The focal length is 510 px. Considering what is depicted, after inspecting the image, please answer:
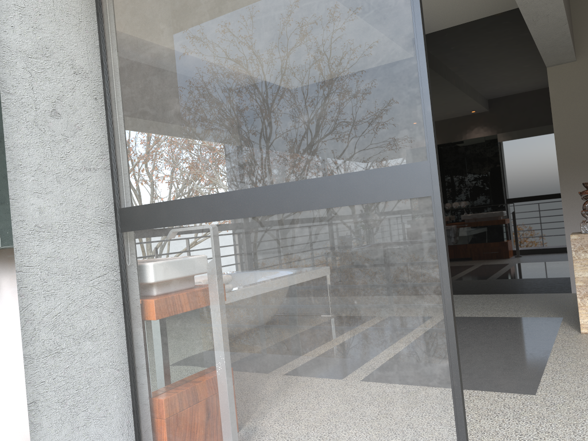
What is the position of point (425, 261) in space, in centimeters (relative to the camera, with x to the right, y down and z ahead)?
(51, 18, 197)

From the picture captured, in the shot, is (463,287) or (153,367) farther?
(463,287)

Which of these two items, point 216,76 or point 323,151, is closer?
point 323,151

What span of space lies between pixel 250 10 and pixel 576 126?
344cm

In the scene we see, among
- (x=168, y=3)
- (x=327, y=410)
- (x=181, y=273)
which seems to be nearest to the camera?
(x=327, y=410)

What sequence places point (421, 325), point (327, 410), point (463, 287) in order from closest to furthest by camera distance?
point (421, 325)
point (327, 410)
point (463, 287)

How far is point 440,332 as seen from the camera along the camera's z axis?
240cm

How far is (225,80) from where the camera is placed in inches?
148

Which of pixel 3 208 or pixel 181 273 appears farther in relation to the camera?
pixel 181 273

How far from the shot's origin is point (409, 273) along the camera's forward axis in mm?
1807

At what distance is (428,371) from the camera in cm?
263

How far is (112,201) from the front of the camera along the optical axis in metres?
1.98

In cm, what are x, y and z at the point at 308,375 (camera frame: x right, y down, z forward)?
(6, 66, 209)

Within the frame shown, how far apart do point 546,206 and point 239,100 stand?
3446 millimetres

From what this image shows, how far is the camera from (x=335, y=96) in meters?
3.30

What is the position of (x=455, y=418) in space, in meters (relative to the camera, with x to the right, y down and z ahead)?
(0.42, 0.53, 1.32)

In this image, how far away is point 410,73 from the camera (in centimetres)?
371

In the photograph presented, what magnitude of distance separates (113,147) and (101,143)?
0.15 ft

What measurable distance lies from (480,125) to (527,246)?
1394 mm

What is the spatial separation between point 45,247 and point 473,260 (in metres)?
4.86

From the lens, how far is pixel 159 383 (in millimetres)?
2442

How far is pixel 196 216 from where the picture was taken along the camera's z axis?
177 cm

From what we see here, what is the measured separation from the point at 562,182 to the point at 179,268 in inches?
163
